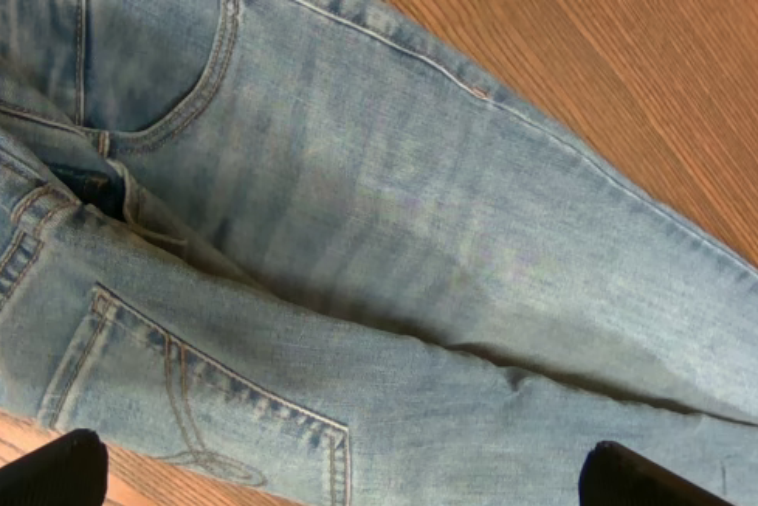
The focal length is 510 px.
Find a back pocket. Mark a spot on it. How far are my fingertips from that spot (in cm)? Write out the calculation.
Where the fingertips would meet: at (342, 459), depth ≈ 9.5 cm
Back pocket: at (140, 388), depth ≈ 23.3 cm
Forward = object depth - fingertip depth = 23.3 - 9.5 = 13.8 cm
Right of the fingertips ≈ -9.5 cm
Down from the fingertips ≈ 1.6 cm
Distance = √(forward² + right² + down²) = √(13.8² + (-9.5)² + 1.6²) = 16.8 cm
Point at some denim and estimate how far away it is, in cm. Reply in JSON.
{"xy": [320, 280], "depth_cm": 28.8}
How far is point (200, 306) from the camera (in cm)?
24.0
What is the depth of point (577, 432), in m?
0.34
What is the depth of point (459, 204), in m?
0.30
